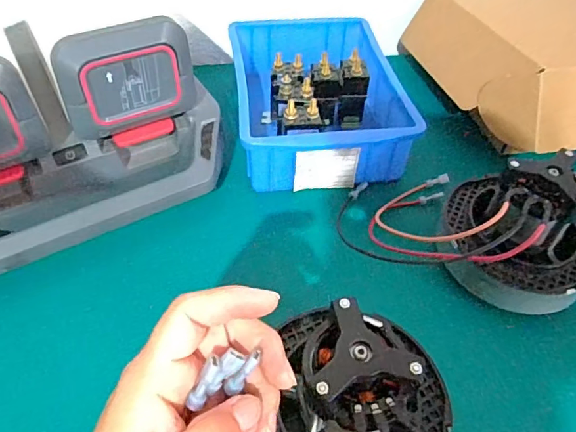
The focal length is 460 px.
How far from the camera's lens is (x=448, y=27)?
554 millimetres

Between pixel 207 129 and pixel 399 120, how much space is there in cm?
19.9

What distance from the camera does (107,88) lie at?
1.226ft

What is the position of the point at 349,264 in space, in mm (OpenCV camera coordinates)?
(56, 43, 423)

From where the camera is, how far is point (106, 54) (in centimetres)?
36.1

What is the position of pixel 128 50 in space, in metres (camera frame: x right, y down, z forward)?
(-0.130, -0.135, 0.369)

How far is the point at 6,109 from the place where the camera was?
1.120 ft

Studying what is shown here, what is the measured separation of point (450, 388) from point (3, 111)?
416 mm

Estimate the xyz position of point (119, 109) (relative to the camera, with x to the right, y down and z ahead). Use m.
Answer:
(-0.143, -0.091, 0.389)

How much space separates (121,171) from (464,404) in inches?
14.23

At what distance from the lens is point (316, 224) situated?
0.451 m

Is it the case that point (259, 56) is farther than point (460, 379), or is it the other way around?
point (259, 56)

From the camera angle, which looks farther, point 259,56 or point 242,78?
point 259,56

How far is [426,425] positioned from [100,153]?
0.336 metres

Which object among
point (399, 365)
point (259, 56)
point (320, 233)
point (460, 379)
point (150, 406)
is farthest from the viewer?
point (259, 56)

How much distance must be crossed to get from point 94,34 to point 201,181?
152 mm

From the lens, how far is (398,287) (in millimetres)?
417

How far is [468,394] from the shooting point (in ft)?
1.280

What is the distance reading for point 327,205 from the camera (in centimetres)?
46.6

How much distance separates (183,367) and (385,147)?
12.51 inches

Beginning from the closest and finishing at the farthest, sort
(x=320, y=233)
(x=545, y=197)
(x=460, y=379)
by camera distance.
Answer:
1. (x=545, y=197)
2. (x=460, y=379)
3. (x=320, y=233)

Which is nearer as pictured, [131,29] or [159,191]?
[131,29]

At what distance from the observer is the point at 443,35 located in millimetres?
558
